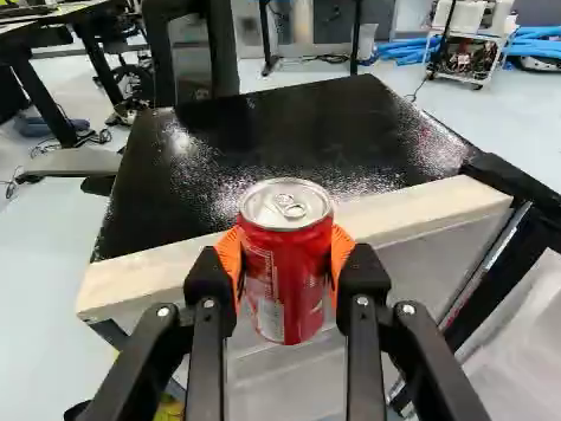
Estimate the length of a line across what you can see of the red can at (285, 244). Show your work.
Real size ≈ 11.1 cm
Edges: (285, 177), (285, 343)
Size in the image = 343 - 177 = 166 px
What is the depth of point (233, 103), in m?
0.518
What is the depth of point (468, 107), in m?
2.132
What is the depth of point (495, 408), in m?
0.371
